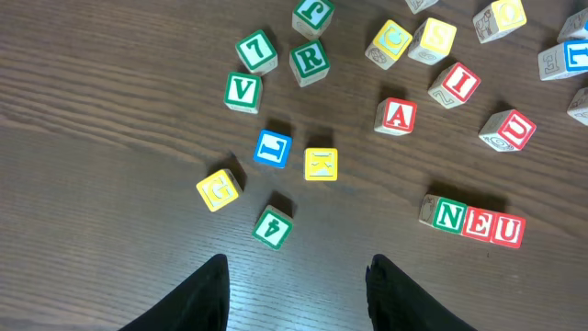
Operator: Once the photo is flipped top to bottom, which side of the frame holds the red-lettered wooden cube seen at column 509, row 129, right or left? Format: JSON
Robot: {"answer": "right"}
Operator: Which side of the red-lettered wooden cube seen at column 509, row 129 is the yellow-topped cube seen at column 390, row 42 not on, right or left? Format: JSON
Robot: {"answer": "right"}
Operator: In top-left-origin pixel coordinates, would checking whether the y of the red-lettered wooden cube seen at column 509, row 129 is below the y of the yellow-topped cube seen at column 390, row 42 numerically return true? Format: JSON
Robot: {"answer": "no"}
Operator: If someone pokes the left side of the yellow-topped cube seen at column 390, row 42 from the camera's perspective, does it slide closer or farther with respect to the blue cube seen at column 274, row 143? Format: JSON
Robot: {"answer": "farther"}
